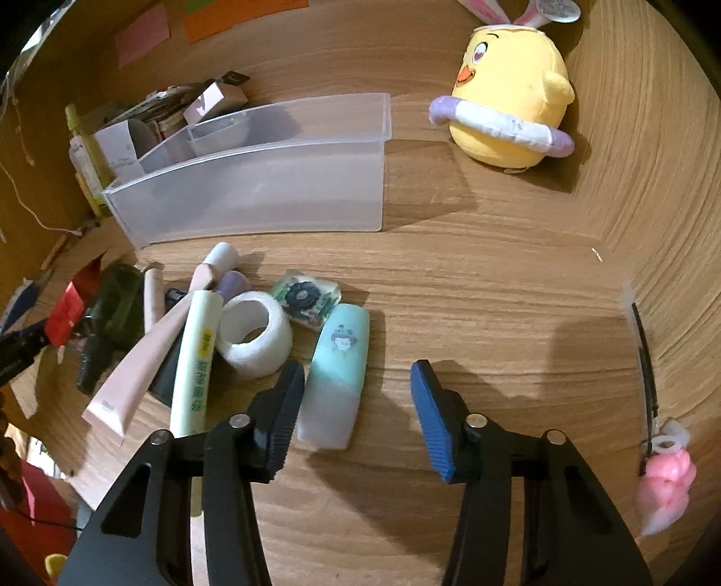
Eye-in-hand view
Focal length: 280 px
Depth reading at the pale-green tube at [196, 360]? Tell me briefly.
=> Approximately 10.2 centimeters.
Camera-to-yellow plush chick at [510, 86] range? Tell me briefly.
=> I'd say 16.1 centimeters.
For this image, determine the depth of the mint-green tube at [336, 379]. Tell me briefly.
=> I'd say 10.7 centimeters.
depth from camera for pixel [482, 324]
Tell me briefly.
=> Around 14.1 centimeters.
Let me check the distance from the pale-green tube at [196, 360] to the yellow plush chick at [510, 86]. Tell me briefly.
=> 30.0 centimeters or so.
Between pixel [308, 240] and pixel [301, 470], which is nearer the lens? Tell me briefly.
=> The nearer one is pixel [301, 470].
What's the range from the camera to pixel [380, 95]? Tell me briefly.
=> Roughly 23.0 centimeters.
